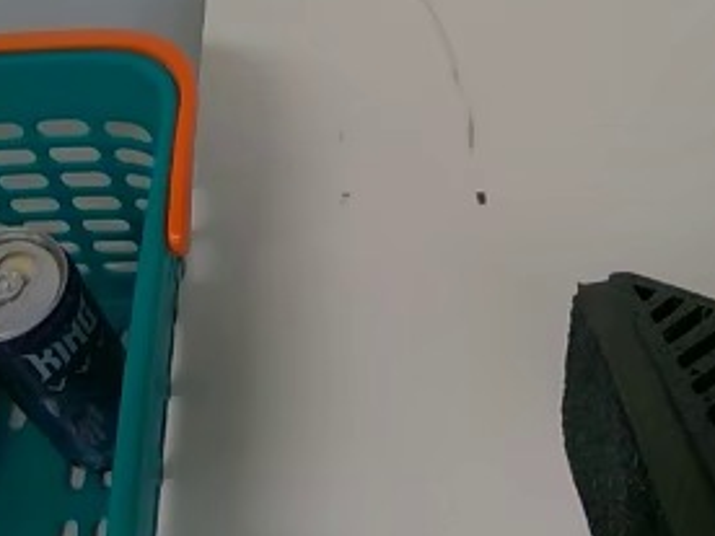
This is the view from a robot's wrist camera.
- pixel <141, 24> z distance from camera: 25 inches
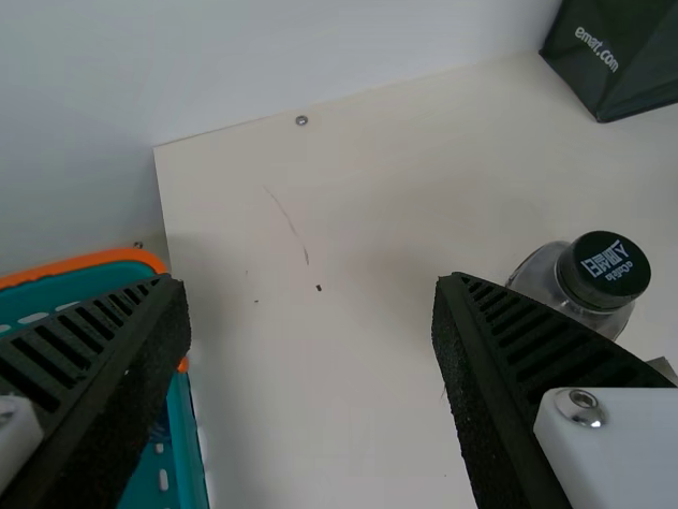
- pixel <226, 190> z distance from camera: 17 inches
